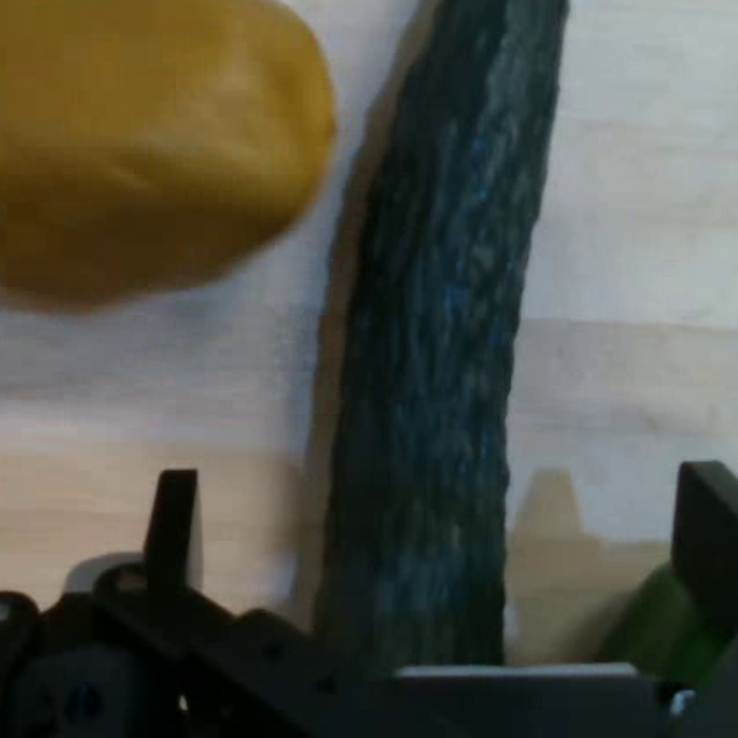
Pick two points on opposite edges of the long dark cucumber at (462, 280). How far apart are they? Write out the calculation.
Actual size ≈ 3.3 cm
Edge pixels: (358, 270), (521, 286)
Size in the image = sqrt((521 - 358)^2 + (286 - 270)^2) = 164 px
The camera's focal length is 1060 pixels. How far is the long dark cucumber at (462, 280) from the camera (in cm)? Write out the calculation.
Depth = focal length * actual size / size in the image = 1060 * 3.3 / 164 = 21.3 cm
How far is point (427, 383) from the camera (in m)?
0.206
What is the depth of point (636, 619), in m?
0.212
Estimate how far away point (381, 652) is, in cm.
19.4
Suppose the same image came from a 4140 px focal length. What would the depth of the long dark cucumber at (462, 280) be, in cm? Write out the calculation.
Depth = focal length * actual size / size in the image = 4140 * 3.3 / 164 = 83.3 cm
